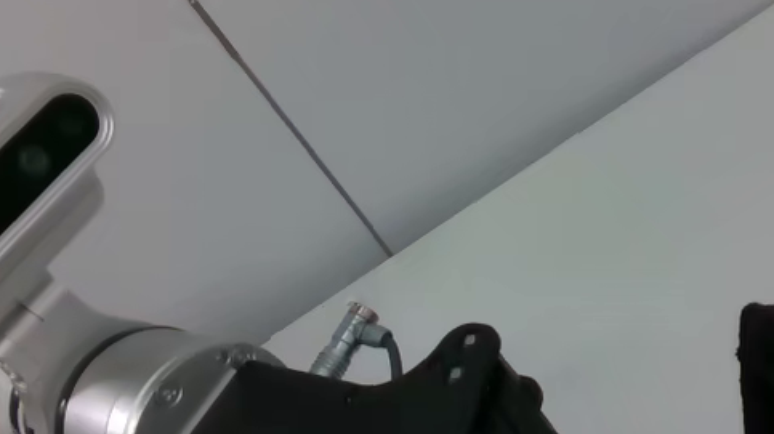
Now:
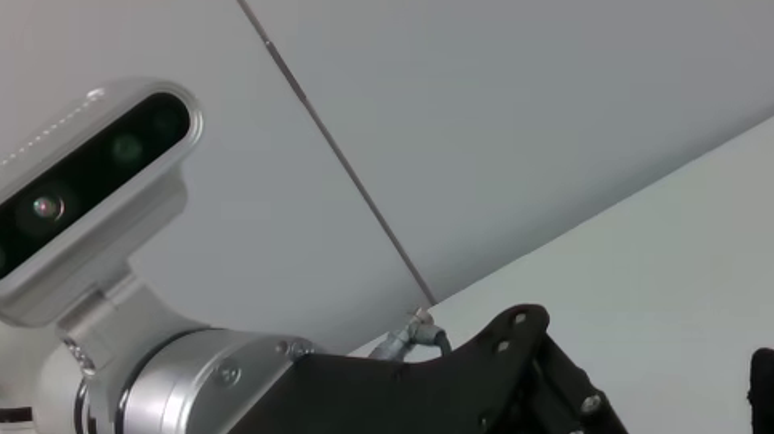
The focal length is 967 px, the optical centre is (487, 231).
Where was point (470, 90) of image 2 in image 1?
[410, 33]
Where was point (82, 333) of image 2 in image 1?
[8, 350]
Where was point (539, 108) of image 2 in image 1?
[483, 46]
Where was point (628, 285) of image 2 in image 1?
[587, 224]
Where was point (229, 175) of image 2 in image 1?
[164, 140]
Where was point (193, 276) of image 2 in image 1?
[137, 247]
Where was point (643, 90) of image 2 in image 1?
[589, 20]
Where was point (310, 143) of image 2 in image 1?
[246, 100]
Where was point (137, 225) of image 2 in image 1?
[52, 231]
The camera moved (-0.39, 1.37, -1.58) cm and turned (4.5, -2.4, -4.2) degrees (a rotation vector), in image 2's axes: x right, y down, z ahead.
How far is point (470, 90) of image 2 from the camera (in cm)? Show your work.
In image 1: (410, 33)
Lens distortion: small
Corrected for the turn = (410, 33) rotated by (-4.5, 2.4, 4.2) degrees = (463, 108)
Disparity in y = 108 - 90 = 18 px
Pixels from centre = 108 - 231 = -123 px
Depth = (focal length * move down - pixels from centre * move ahead) / disparity = (967 * 1.37 - (-123) * (-1.58)) / 18 = (1324.79 - 194.34) / 18 = 1130.45 / 18 = 62.8 cm
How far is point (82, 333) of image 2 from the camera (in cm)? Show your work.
In image 1: (8, 350)
Lens distortion: small
Corrected for the turn = (8, 350) rotated by (-4.5, 2.4, 4.2) degrees = (42, 391)
Disparity in y = 391 - 333 = 58 px
Pixels from centre = 391 - 231 = 160 px
Depth = (focal length * move down - pixels from centre * move ahead) / disparity = (967 * 1.37 - 160 * (-1.58)) / 58 = (1324.79 - (-252.8)) / 58 = 1577.59 / 58 = 27.2 cm
